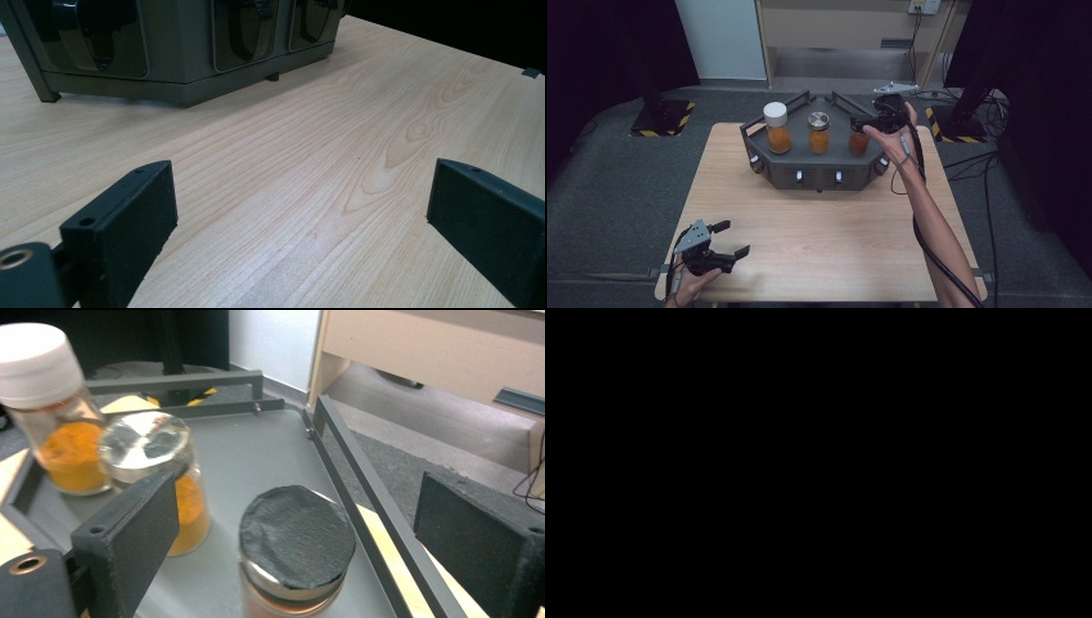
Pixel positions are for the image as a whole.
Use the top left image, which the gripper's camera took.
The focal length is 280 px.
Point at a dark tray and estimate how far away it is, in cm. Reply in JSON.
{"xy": [167, 65], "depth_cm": 24.6}
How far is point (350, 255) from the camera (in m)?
0.172
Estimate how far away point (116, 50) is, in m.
0.233
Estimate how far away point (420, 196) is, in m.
0.220
